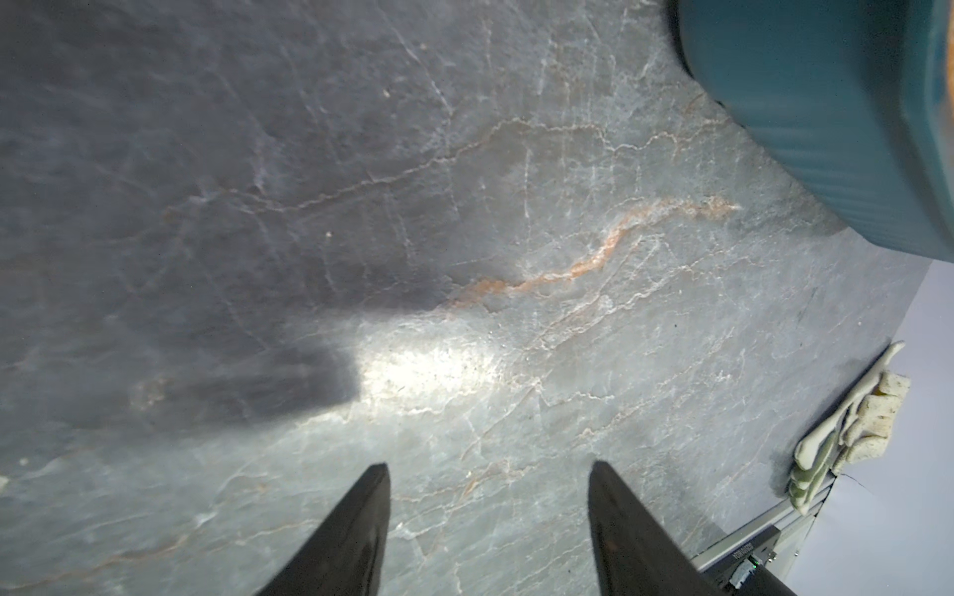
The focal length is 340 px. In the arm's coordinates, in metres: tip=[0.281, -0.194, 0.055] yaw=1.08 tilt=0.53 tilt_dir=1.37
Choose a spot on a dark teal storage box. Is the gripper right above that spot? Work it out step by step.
Dark teal storage box: at (830, 75)
Spot straight below the gripper: (429, 405)
Offset right in the picture ≈ 0.097 m
Offset up in the picture ≈ 0.102 m
Picture right, in the arm's axes = (cos(yaw), sin(yaw)) = (cos(1.08), sin(1.08)) = (0.471, 0.882)
Picture up, in the arm's axes = (-sin(yaw), cos(yaw)) = (-0.882, 0.471)
Move = offset right * picture right + offset up * picture up = 0.097 * (0.471, 0.882) + 0.102 * (-0.882, 0.471) = (-0.044, 0.134) m
Target = tip + move = (0.281, -0.194) + (-0.044, 0.134) = (0.237, -0.060) m
Length of the move = sqrt((-0.044)^2 + 0.134^2) = 0.141 m
Lined up (within 0.02 m)? 0.141 >= 0.02, so no
